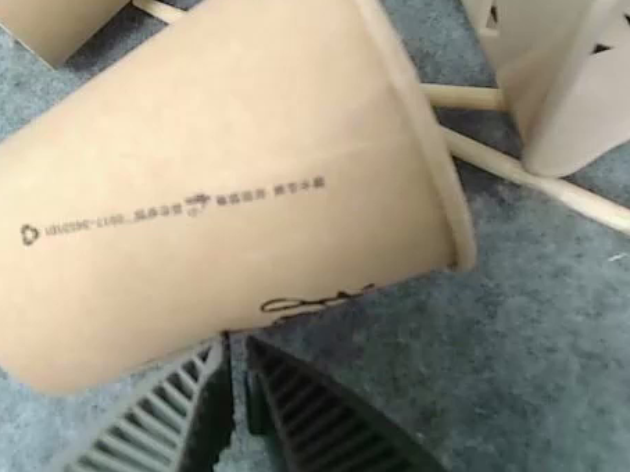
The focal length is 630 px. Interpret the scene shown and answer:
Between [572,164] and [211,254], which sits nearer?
[211,254]

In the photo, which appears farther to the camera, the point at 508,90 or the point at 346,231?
the point at 508,90

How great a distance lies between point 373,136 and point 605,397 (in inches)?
3.34

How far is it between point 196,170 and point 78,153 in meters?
0.023

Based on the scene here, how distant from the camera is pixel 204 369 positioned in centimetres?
10.9

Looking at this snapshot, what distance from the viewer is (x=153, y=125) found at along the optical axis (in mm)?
102

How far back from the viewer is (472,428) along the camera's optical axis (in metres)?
0.137

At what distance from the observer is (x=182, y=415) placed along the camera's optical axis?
10.0 centimetres

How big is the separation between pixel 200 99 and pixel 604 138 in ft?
0.317

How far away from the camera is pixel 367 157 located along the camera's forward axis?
0.308 ft

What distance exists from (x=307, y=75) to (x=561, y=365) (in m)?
0.088

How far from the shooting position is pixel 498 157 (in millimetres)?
149

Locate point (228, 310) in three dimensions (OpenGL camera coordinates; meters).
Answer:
(-0.016, -0.013, -0.112)

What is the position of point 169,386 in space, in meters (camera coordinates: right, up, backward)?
(-0.025, -0.025, -0.105)

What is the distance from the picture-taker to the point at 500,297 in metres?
0.143

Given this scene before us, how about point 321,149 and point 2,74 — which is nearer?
point 321,149

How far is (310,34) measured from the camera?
0.311 feet

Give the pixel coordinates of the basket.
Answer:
(602,42)
